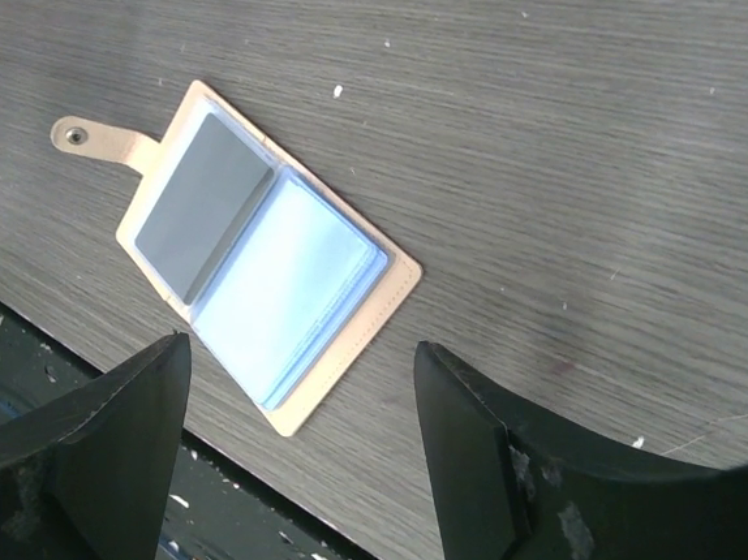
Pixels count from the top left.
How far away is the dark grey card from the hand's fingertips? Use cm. Approx. 15.2 centimetres.
